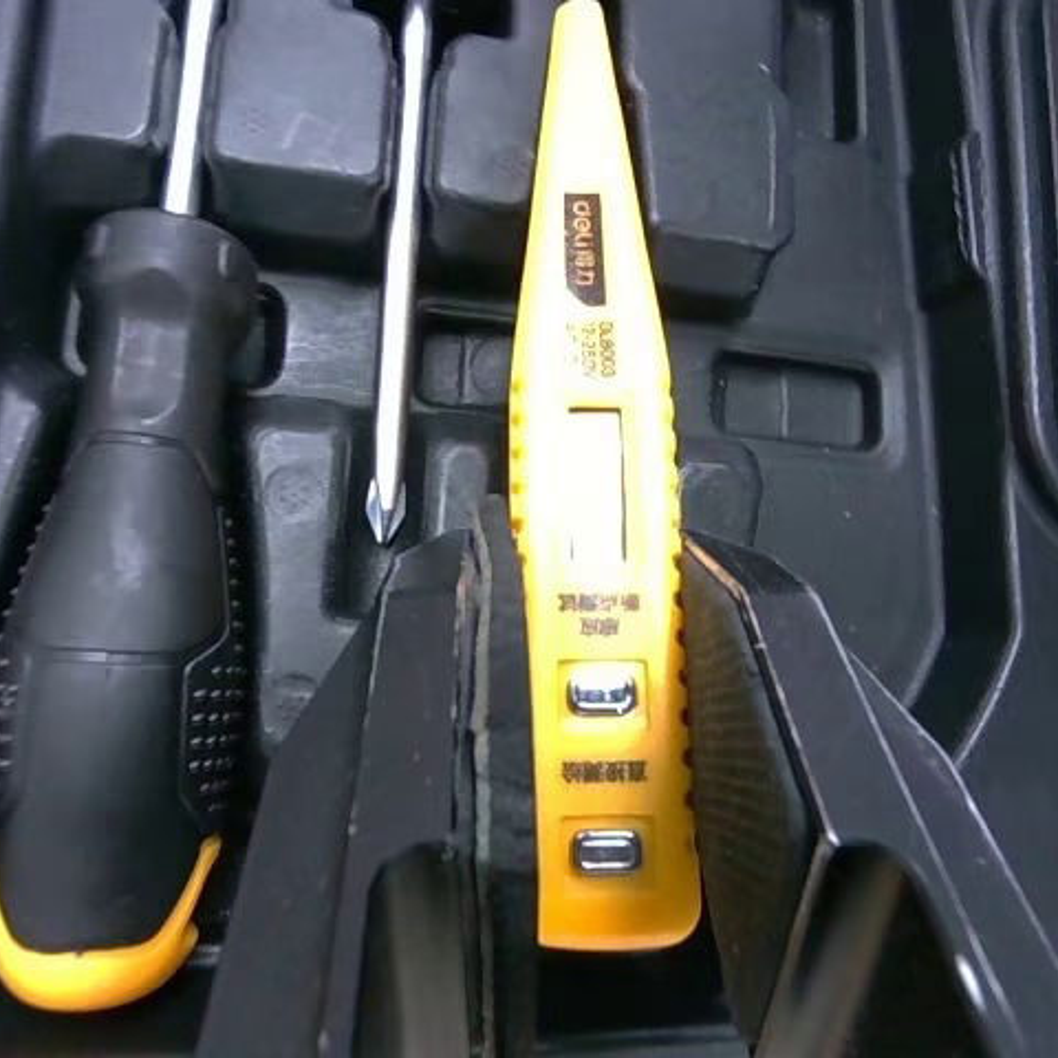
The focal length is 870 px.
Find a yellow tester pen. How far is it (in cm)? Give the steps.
Position in the image: (596, 397)
Edge pixels: (510, 481), (677, 472)
Apparent size = √((677 − 510)² + (481 − 472)²) = 167 px
Physical size ≈ 1.8 cm
Depth = focal length × physical size ÷ apparent size = 870 × 1.8 ÷ 167 = 9.4 cm
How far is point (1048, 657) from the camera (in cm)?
11.9
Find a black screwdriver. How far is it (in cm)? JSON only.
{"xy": [131, 660], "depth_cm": 8.8}
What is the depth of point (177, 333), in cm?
9.6
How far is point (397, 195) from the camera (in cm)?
10.7
